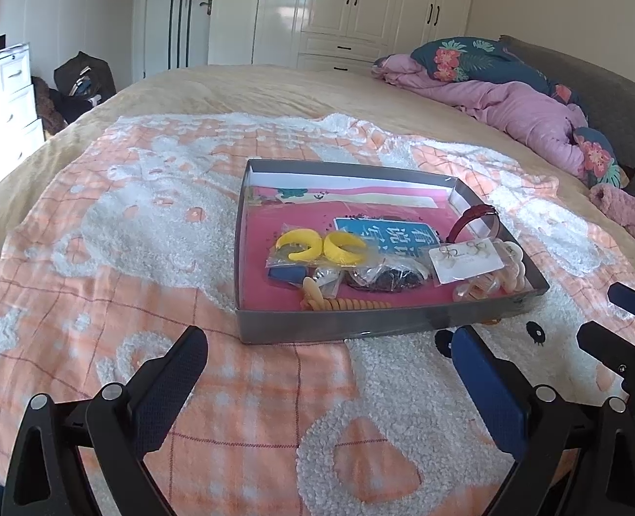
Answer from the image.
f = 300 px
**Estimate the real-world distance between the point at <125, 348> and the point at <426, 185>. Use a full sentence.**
Between the point at <125, 348> and the point at <426, 185>, the distance is 16.1 in.

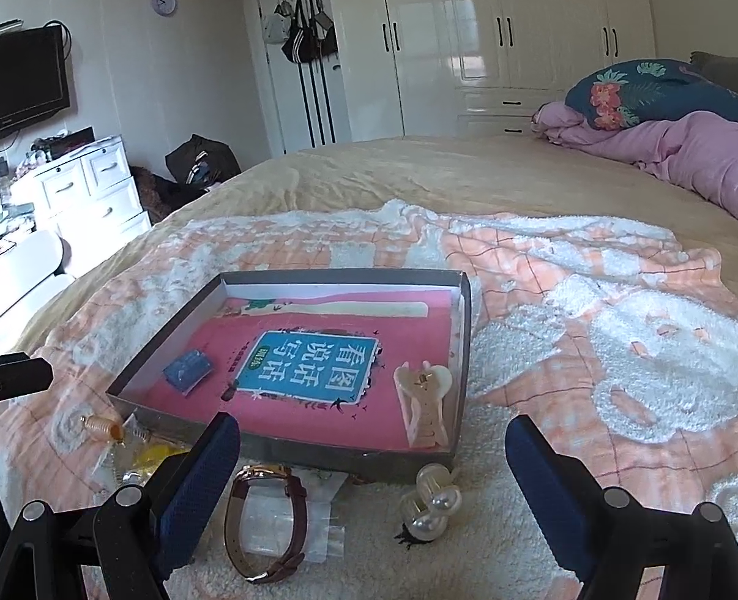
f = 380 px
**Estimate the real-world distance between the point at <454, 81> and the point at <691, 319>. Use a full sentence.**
Between the point at <454, 81> and the point at <691, 319>, the distance is 99.9 in.

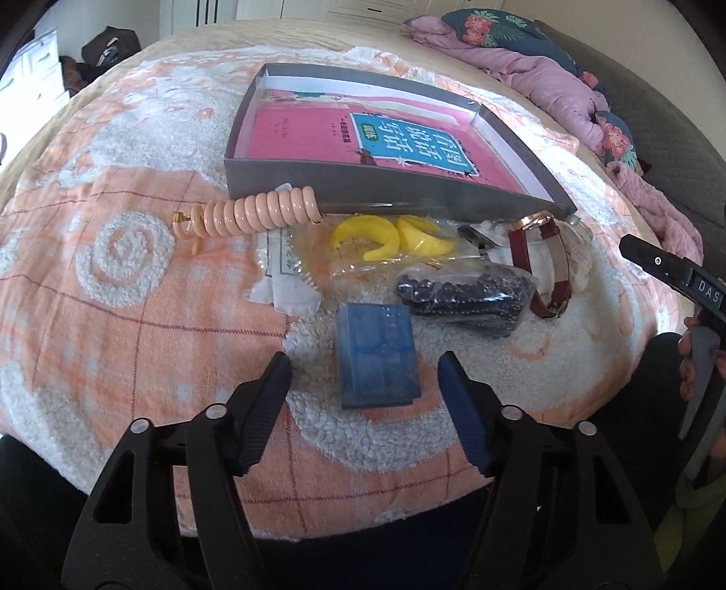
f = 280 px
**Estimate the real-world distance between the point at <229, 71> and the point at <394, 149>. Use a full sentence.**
Between the point at <229, 71> and the point at <394, 149>, the distance is 12.9 in.

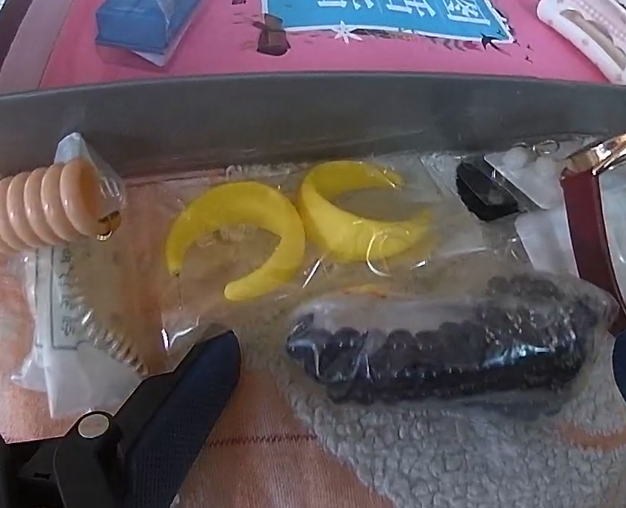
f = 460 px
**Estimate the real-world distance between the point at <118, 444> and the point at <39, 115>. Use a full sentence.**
Between the point at <118, 444> and the point at <39, 115>, the distance is 3.4 in.

